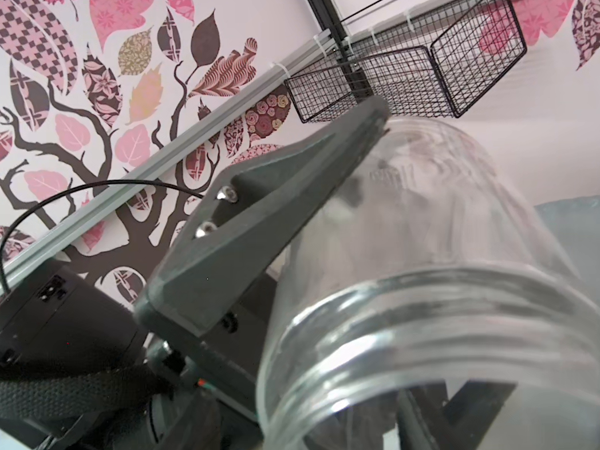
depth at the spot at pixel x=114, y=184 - 0.61 meters
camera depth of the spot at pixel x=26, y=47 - 0.54 meters
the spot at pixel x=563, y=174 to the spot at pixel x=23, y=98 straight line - 0.82 meters
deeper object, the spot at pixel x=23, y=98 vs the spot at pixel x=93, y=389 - The spot at pixel x=23, y=98
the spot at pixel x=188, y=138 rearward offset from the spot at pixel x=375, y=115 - 0.54 meters
